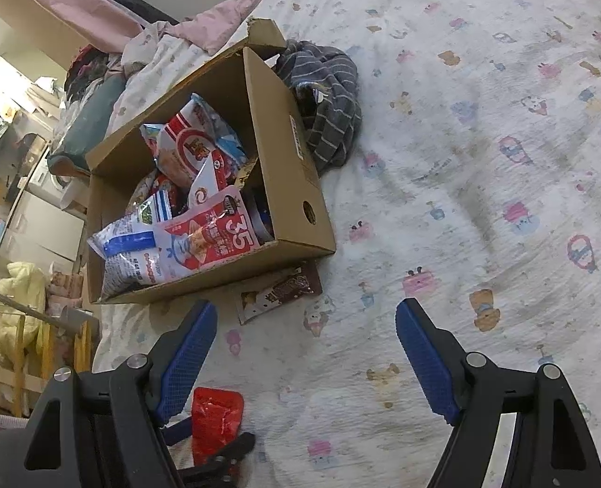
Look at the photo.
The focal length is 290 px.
I need to know: is the open cardboard box located at (289, 170) nearer the camera than the spot at (354, 401) is?
Answer:
nope
I need to know: is the grey striped cloth located at (327, 105) nearer the camera than the spot at (523, 171) is?
Answer:
nope
I need to know: is the spot at (240, 276) nearer the camera than the spot at (499, 153) is?
Answer:
nope
I need to know: is the spot at (510, 97) nearer the camera than the spot at (539, 318) is?
Answer:
nope
At what distance from the camera does the spot at (256, 342) appear? Round it. Use a full sentence.
Answer:
In camera coordinates, the spot at (256, 342) has a depth of 24 cm.
